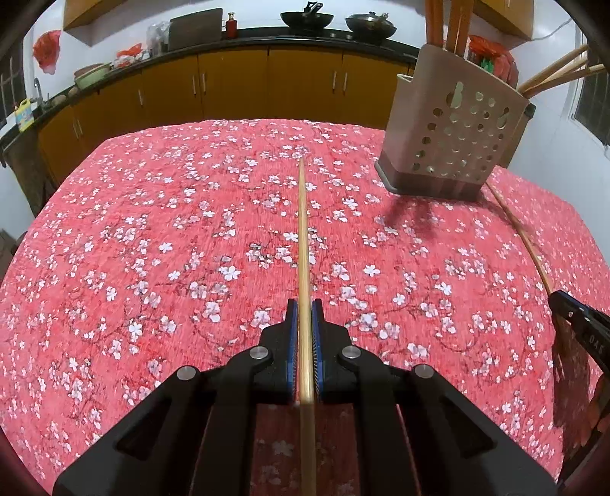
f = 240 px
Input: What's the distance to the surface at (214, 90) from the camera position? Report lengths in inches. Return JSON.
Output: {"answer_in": 39.4}
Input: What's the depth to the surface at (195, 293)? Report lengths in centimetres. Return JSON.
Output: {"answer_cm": 13.0}
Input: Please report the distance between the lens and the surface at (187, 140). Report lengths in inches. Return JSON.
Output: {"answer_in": 10.1}
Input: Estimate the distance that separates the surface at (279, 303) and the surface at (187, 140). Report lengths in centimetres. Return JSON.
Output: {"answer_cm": 25.3}
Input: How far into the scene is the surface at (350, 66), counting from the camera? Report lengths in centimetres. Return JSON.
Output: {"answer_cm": 93.6}
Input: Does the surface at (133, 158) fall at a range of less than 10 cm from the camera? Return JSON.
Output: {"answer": false}
